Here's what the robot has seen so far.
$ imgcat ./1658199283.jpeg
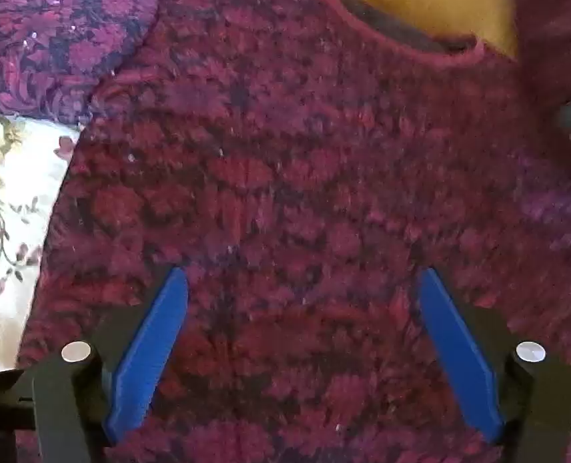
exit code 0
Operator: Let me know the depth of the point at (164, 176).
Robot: 0.151m.
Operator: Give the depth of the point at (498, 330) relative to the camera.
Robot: 0.083m.
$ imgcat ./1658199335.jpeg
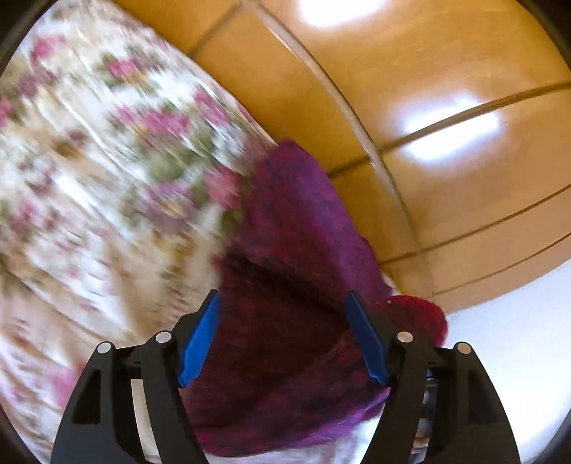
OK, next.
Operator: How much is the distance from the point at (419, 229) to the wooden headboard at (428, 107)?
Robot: 0.356m.
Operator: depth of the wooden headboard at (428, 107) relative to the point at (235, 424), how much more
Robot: 0.174m.
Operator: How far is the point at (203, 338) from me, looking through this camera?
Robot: 0.085m.
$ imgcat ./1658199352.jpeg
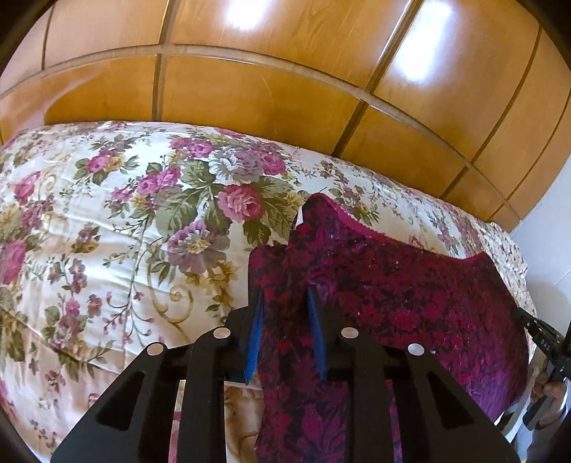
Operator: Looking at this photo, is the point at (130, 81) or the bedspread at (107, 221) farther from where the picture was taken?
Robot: The point at (130, 81).
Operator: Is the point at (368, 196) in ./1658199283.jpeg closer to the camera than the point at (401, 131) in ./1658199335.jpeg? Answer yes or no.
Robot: Yes.
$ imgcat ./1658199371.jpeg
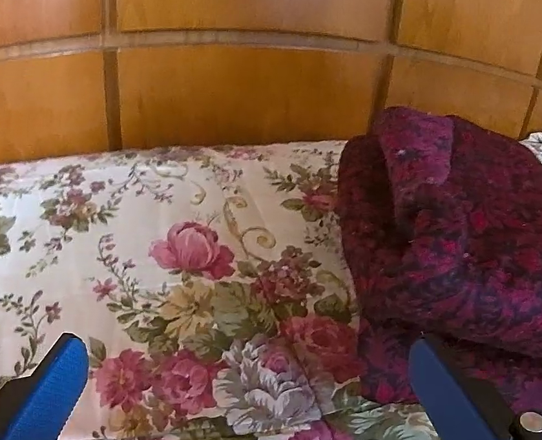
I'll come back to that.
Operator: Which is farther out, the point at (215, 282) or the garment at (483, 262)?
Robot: The point at (215, 282).
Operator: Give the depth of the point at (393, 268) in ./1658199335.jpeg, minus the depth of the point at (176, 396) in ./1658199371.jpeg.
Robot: 0.507m.
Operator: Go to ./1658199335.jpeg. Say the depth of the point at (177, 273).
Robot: 0.166m.
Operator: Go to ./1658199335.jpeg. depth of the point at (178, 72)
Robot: 0.207m.
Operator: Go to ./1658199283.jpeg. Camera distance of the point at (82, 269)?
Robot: 0.128m.
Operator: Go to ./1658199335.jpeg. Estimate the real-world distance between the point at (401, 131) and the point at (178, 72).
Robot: 0.401m.
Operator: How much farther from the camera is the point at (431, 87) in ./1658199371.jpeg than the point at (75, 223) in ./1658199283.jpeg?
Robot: 0.454m.
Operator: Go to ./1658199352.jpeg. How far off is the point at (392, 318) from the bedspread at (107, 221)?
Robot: 0.291m.
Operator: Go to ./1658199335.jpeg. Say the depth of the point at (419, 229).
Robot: 0.548m.
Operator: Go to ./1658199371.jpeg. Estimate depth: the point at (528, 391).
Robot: 0.181m.
